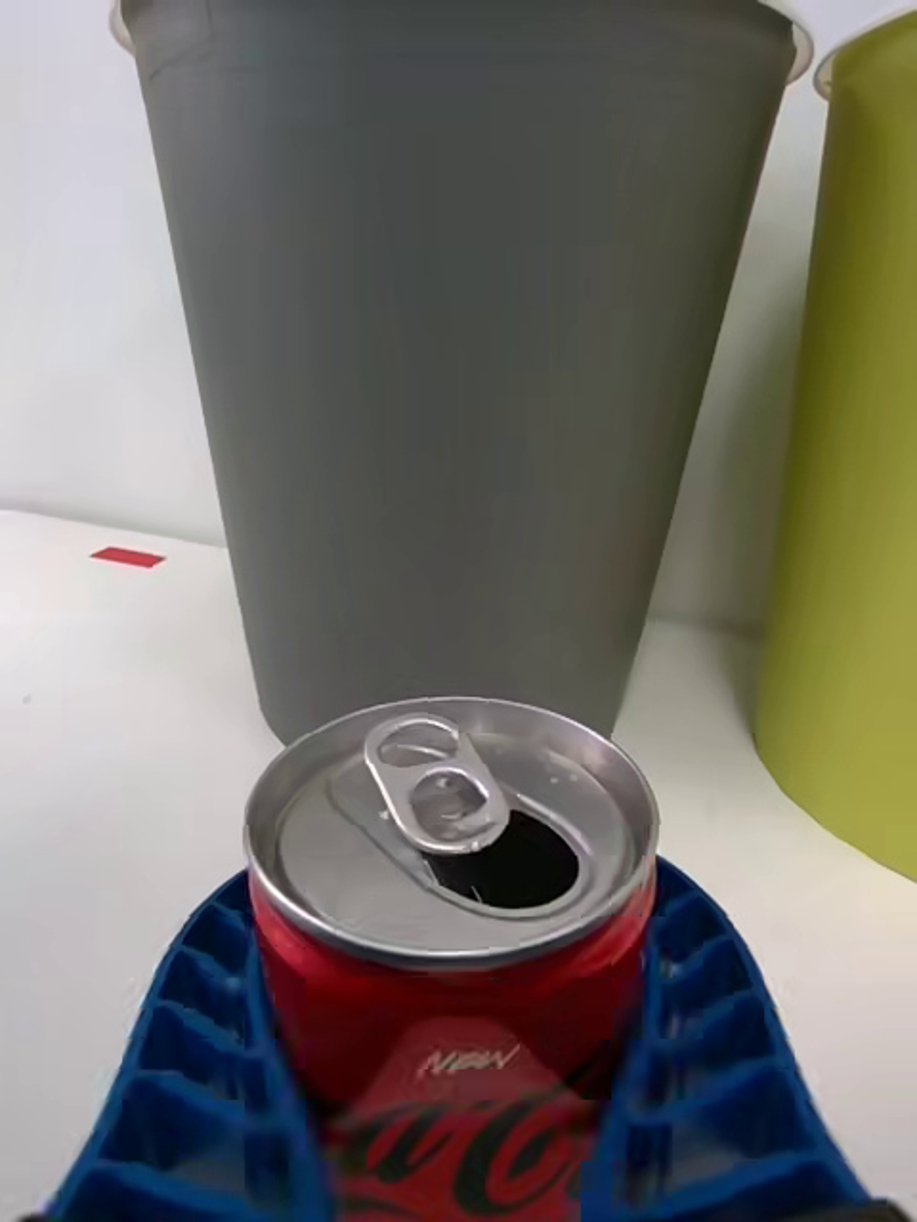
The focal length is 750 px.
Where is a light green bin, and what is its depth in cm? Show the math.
Location: (858, 478)
Edges: (834, 50), (834, 833)
Span in the image = 833 - 50 = 783 px
True span ~ 24.0 cm
Distance = focal length * true span / span in the image = 750 * 24.0 / 783 = 23.0 cm
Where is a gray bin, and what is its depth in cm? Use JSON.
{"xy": [459, 344], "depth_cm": 18.7}
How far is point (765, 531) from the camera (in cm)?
38.0
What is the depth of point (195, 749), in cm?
28.1
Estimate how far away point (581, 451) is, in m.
0.210
